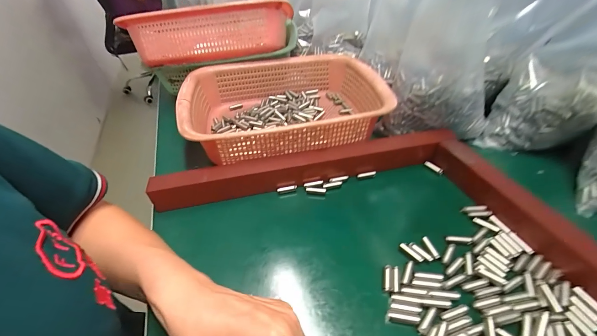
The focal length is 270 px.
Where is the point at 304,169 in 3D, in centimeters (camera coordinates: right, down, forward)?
(0.8, 0.1, 33.7)

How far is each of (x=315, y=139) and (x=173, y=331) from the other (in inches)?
10.33

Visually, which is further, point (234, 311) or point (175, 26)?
point (175, 26)

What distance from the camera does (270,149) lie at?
1.176ft

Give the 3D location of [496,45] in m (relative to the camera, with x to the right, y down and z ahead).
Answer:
(0.292, -0.181, 0.396)

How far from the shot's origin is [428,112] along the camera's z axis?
1.188 ft

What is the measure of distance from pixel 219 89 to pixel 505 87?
45.4cm

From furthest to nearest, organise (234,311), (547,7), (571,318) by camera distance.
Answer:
(547,7) > (571,318) > (234,311)

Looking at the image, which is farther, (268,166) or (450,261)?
(268,166)

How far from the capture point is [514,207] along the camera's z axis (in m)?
0.278

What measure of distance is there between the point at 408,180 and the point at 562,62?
0.221 meters

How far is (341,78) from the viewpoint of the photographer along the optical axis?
504 mm

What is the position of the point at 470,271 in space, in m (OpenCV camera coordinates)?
(0.163, 0.098, 0.255)

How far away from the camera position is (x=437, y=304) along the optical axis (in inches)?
9.29

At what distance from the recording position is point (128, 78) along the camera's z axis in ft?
7.114

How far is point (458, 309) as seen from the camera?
0.758 feet

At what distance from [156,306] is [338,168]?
24.2 cm

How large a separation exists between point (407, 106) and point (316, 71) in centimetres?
19.8

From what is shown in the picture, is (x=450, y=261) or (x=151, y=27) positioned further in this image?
(x=151, y=27)

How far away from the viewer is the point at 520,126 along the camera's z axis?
367 mm

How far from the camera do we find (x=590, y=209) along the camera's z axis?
302 millimetres

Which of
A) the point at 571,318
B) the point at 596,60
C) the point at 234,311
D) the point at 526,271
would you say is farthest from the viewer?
the point at 596,60

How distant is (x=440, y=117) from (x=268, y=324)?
13.18 inches
